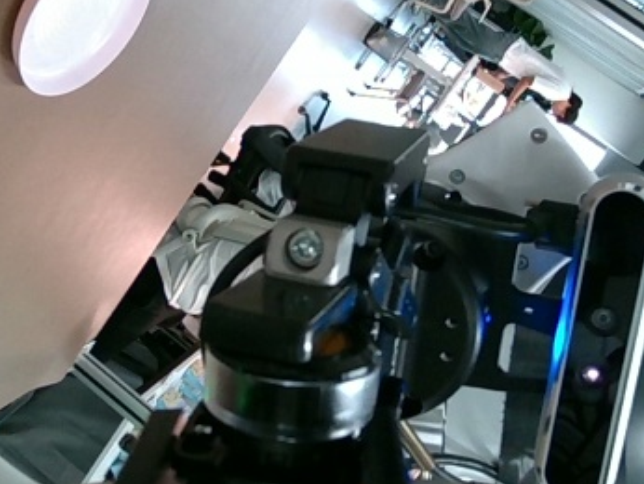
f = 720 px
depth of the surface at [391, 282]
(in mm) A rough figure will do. Roughly 184 millimetres.
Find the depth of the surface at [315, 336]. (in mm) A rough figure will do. Roughly 139 millimetres.
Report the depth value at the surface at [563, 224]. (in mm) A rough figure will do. Roughly 234 millimetres.
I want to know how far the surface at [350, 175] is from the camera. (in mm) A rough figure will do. Roughly 163 millimetres.
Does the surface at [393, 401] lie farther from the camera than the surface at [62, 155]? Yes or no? No.
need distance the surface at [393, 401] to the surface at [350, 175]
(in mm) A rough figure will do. Roughly 52 millimetres.
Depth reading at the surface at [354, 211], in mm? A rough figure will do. Roughly 159 millimetres.
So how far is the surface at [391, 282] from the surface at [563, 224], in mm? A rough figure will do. Roughly 80 millimetres.
